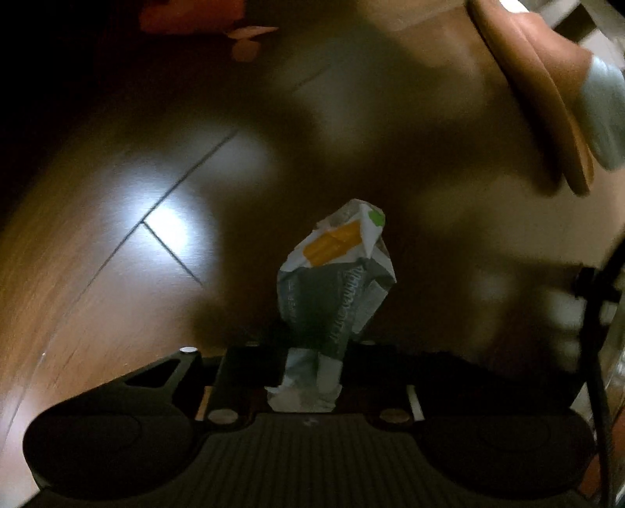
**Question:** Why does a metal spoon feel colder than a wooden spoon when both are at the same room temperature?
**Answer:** Metal conducts heat away from the hand more quickly than wood does.

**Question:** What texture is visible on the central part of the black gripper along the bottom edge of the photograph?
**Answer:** The central part of the gripper has a texture of parallel ridges.

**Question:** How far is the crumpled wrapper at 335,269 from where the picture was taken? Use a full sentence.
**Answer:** From the viewpoint of this photo, the crumpled wrapper at 335,269 is 0.089 m away.

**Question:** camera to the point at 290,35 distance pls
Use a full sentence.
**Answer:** Seen from the camera, the point at 290,35 lies at a depth of 0.137 m.

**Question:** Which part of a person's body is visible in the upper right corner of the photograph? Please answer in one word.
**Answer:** Foot

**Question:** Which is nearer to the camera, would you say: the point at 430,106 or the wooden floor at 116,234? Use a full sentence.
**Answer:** Of the point at 430,106 and the wooden floor at 116,234, the camera is closer to the wooden floor at 116,234.

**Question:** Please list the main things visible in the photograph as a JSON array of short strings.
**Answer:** ["gripper", "crumpled wrapper", "floor", "foot in footwear", "black cable", "red object"]

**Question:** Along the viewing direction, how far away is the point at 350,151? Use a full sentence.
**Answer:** The photo places the point at 350,151 at a depth of 0.153 m.

